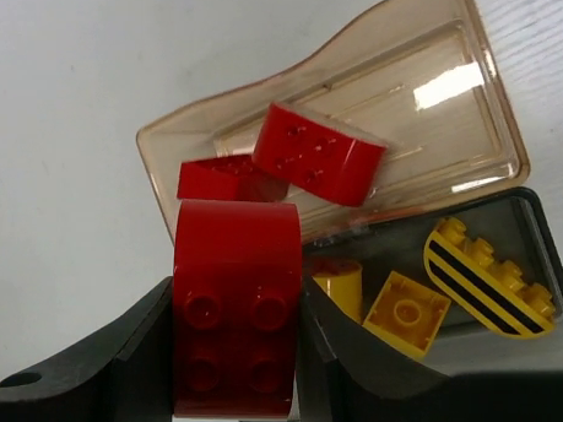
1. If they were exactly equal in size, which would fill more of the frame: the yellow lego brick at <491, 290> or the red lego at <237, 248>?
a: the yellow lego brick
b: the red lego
b: the red lego
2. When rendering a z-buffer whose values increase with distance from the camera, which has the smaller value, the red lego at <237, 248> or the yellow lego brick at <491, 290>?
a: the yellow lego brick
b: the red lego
b: the red lego
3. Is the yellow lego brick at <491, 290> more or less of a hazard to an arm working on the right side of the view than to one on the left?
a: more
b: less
a: more
